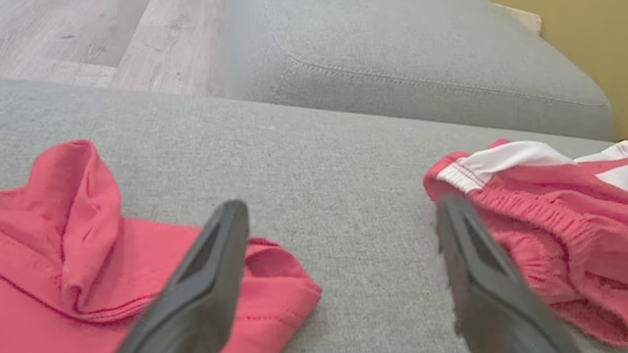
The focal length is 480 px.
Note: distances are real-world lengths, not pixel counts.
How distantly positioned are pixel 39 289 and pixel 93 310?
0.066 ft

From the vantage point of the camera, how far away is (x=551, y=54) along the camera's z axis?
0.776 m

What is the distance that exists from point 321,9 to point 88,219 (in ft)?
1.822

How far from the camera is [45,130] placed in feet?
0.996

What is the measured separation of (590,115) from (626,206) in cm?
50.9

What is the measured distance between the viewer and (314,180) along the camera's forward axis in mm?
300

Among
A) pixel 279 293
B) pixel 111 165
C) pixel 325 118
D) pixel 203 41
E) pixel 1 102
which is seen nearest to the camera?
pixel 279 293

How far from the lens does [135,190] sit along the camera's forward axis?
0.263 metres

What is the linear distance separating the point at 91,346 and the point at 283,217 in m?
0.119

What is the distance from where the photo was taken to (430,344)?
0.212 metres

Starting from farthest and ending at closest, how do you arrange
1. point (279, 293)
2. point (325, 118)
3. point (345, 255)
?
point (325, 118)
point (345, 255)
point (279, 293)

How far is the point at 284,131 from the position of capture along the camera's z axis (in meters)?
0.357

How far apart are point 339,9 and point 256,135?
0.422 metres

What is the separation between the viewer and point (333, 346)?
203 mm

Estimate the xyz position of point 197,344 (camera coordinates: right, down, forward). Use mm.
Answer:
(-18, 27, 77)

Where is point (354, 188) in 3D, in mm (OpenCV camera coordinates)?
(26, 8, 299)

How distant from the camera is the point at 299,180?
296mm

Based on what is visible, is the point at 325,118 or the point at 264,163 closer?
the point at 264,163

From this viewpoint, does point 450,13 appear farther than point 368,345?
Yes

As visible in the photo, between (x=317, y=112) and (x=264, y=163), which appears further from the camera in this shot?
(x=317, y=112)

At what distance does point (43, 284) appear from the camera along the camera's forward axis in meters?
0.178

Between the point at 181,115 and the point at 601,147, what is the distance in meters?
0.413

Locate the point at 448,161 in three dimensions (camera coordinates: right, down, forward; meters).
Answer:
(0.077, -0.009, 0.269)
